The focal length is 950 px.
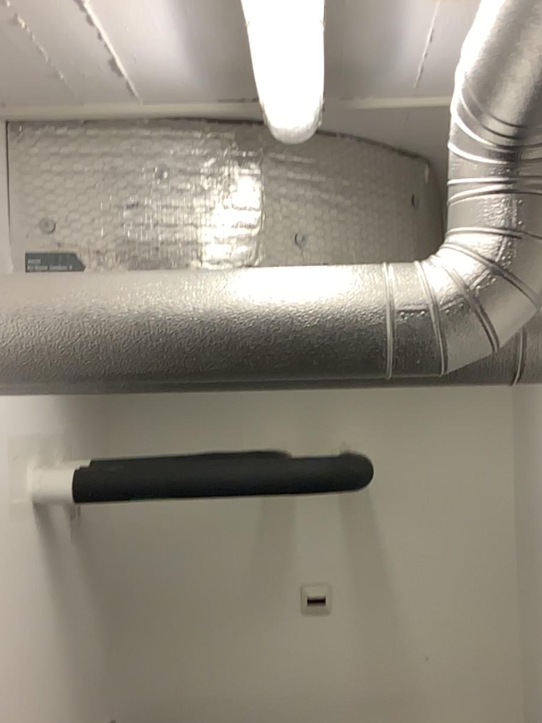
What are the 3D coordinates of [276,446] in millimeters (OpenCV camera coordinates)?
(18, 251, 2779)

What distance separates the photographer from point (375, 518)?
2.75m

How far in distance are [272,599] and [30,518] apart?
0.95m

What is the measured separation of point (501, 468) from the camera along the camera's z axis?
2765mm

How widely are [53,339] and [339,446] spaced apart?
5.56 ft

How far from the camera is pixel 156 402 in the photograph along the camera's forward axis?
2.77 metres

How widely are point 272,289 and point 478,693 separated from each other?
1.96m

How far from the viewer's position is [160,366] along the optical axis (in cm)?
121

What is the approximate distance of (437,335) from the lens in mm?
1160

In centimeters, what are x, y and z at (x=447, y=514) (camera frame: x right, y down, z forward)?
(52, 45, 275)

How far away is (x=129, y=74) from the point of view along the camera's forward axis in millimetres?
1737

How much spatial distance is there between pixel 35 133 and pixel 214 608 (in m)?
1.43

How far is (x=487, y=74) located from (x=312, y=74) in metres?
0.76

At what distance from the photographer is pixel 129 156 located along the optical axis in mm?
2013

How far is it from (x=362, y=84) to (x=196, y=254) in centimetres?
49

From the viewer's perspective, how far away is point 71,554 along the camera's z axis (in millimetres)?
2360

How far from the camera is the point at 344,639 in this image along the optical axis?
2727 mm

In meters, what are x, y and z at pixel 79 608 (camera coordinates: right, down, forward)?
(-0.49, 0.64, 2.43)
